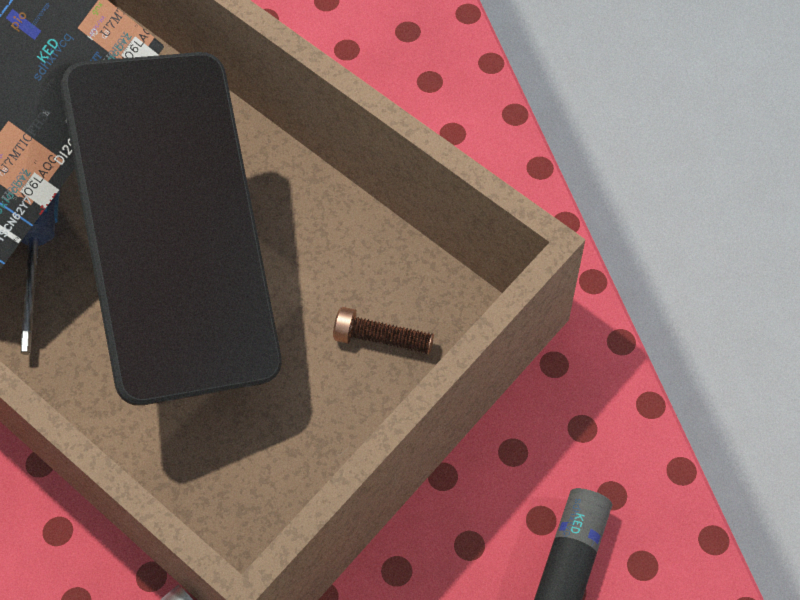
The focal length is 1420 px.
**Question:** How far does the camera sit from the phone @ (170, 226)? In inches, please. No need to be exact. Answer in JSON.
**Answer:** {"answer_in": 23}

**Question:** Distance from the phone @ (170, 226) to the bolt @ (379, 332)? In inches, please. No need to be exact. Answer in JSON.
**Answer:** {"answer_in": 4}

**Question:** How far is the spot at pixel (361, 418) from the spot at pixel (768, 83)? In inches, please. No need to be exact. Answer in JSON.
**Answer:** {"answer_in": 42}

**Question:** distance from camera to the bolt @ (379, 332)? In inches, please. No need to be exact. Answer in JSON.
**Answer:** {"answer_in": 25}

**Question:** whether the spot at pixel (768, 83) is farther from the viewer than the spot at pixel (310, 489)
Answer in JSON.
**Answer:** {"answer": true}

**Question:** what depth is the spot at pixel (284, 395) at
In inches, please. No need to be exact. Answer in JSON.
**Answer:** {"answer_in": 25}

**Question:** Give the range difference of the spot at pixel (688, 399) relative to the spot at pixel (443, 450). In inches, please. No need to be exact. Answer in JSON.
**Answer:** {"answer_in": 31}

